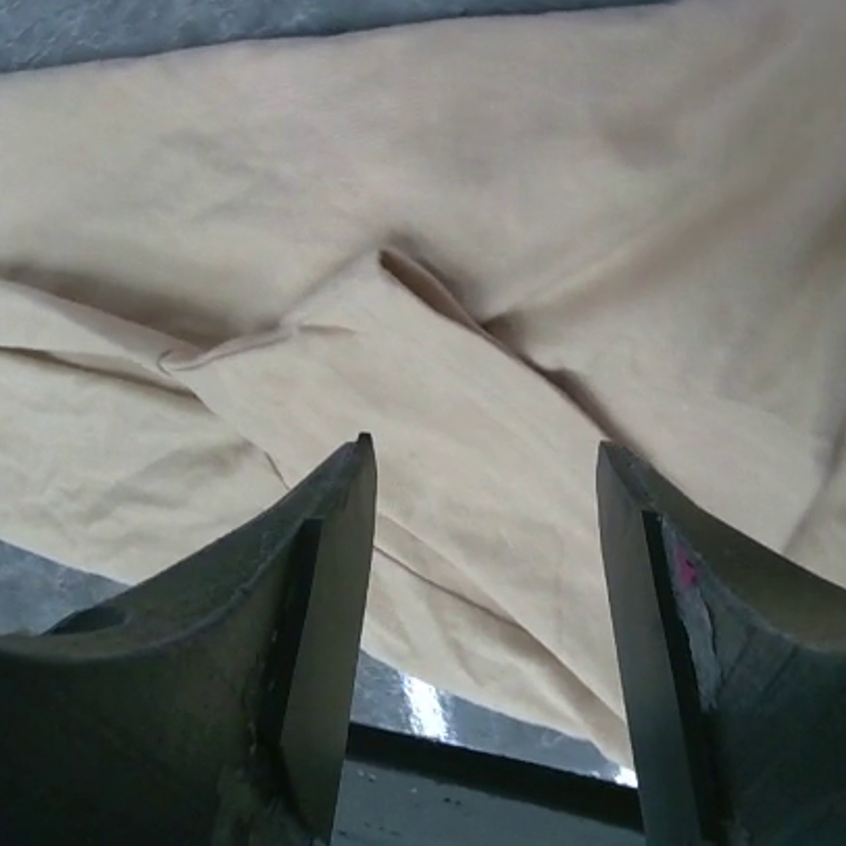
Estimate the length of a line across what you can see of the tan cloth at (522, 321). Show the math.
Real span ≈ 21.8 cm
Edges: (469, 22), (598, 742)
Apparent span = √((598 − 469)² + (742 − 22)²) = 731 px
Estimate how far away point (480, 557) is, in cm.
25.6
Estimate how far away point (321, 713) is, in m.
0.10
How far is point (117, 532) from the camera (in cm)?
33.7
